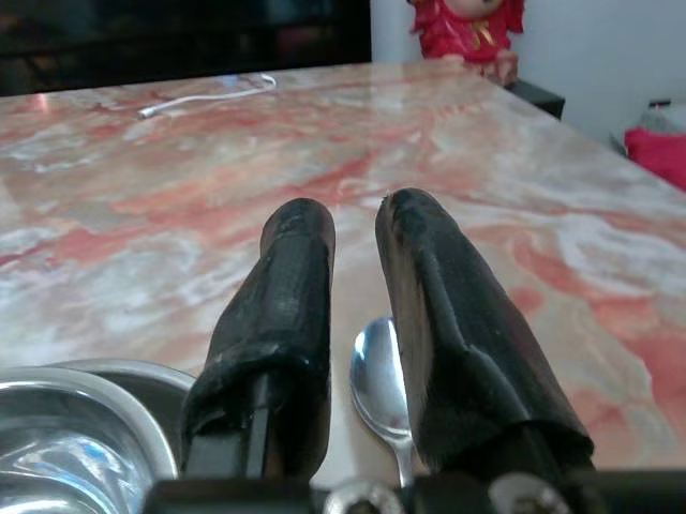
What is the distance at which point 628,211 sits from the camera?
323 millimetres

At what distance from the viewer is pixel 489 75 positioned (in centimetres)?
118.3

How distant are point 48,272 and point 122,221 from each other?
7.1 cm

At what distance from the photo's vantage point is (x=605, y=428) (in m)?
0.18

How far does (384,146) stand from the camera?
45.3 cm

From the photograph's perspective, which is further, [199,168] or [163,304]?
[199,168]

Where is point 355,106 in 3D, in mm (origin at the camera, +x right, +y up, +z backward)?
(18, 191, -574)

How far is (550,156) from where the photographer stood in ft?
1.35

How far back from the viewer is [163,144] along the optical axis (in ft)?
1.64

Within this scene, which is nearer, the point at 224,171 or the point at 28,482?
the point at 28,482

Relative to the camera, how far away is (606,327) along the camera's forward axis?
229 millimetres

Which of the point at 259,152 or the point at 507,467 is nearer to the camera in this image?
the point at 507,467

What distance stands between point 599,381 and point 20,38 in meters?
1.34

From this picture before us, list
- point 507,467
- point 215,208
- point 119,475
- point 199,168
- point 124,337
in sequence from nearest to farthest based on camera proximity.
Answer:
point 507,467, point 119,475, point 124,337, point 215,208, point 199,168

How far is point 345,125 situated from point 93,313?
35.0 cm

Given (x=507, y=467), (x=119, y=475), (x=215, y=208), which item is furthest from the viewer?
(x=215, y=208)

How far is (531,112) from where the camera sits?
0.52m

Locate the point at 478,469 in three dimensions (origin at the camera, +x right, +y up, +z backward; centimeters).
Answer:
(2.2, -3.6, -7.1)

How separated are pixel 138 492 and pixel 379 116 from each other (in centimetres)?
48.7

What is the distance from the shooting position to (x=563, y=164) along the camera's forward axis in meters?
0.40

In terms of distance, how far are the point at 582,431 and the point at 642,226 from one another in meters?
0.30

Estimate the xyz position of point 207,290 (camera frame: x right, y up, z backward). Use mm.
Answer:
(-83, -24, -272)

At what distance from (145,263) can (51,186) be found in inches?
7.80
